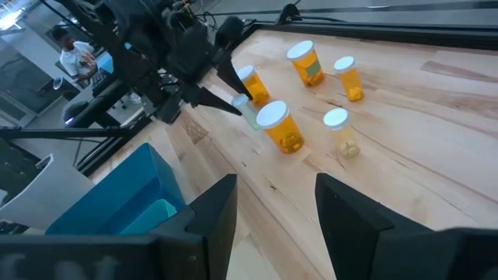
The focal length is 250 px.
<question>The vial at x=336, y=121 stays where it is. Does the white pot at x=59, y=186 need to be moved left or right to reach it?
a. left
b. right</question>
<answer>b</answer>
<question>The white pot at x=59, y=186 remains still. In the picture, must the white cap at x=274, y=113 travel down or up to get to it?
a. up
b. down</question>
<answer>b</answer>
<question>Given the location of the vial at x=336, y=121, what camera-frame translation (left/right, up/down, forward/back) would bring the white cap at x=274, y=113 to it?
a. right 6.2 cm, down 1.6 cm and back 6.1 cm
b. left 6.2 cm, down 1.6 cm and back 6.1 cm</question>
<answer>a</answer>
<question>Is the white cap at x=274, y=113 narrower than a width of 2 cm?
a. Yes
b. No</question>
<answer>b</answer>
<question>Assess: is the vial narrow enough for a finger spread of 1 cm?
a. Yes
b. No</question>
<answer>b</answer>
